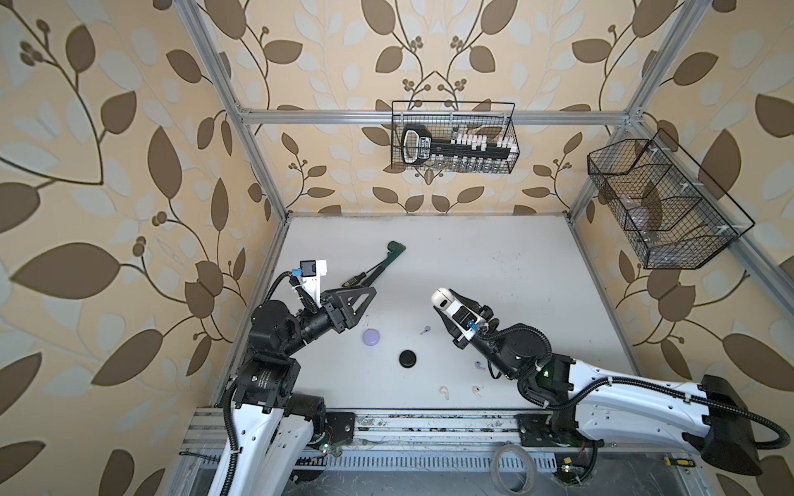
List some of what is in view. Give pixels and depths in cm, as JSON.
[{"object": "white tape roll", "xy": [495, 458], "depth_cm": 67.8}]
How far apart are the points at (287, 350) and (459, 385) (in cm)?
49.1
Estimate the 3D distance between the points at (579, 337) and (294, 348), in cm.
80.6
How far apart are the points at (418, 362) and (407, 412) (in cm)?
13.3
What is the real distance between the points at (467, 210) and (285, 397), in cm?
94.5
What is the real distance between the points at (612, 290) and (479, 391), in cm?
61.2
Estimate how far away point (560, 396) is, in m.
0.526
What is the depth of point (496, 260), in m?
1.086
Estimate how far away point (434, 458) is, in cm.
71.9
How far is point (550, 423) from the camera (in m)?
0.734
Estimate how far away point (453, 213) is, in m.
1.255
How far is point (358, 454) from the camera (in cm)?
72.1
